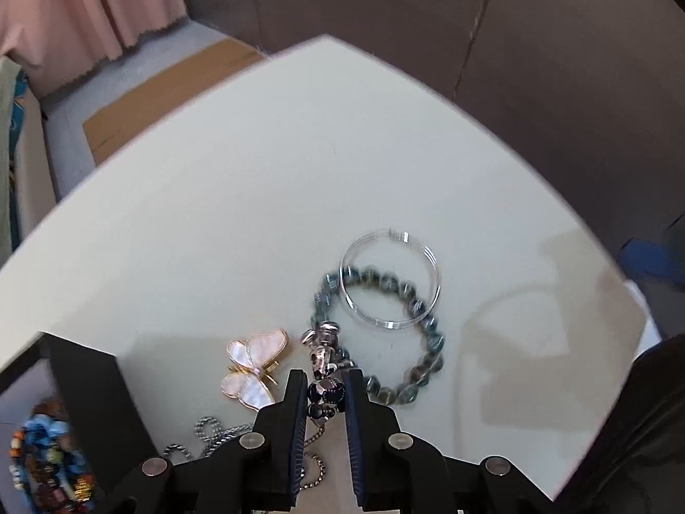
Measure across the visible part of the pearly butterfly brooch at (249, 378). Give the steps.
Physical span ≈ 3.5 cm
Edges: (244, 404), (259, 334)
Span in pixels = √((259 - 244)² + (404 - 334)²) = 72 px
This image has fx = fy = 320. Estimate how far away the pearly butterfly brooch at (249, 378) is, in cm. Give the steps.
Depth = focal length · physical span / span in pixels = 320 · 3.5 / 72 = 15.6 cm
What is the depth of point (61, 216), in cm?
17.5
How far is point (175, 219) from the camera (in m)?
0.17
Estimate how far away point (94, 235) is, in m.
0.17
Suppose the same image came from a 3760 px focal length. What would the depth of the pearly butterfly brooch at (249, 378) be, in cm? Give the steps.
Depth = focal length · physical span / span in pixels = 3760 · 3.5 / 72 = 182.8 cm
